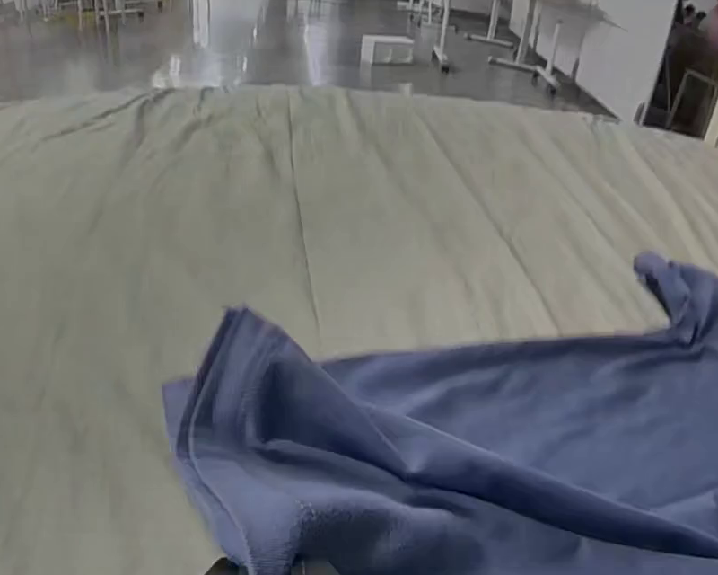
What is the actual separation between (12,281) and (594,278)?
58.1cm

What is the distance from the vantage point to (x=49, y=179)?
21.95 inches

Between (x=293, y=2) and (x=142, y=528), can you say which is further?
(x=293, y=2)

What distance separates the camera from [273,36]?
12.194ft

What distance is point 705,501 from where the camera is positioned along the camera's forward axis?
0.277 m

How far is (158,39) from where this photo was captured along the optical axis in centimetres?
355.2

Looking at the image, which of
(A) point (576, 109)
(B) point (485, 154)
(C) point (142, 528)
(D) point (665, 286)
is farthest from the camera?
(A) point (576, 109)

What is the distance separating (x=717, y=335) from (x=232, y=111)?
72.9 centimetres

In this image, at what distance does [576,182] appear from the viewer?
71.3cm

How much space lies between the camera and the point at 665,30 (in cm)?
226.0

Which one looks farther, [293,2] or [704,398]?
[293,2]

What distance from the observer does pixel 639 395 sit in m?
0.375

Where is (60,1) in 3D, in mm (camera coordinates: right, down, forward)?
(-3180, -3368, 4556)

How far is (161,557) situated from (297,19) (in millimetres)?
4860

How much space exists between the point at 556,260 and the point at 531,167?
0.251 m

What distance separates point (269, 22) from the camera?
416.0cm

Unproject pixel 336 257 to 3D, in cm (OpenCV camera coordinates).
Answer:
(-2.1, -2.8, 47.9)

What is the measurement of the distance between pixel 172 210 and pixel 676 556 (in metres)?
0.530

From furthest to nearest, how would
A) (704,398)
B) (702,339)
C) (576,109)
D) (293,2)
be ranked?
(293,2), (576,109), (702,339), (704,398)

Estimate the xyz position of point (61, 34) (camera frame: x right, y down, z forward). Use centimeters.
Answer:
(-264.3, -246.3, 387.2)

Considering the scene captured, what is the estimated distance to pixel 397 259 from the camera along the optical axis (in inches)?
19.23

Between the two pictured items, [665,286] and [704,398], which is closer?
[704,398]

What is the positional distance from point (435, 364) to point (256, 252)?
20.4 centimetres
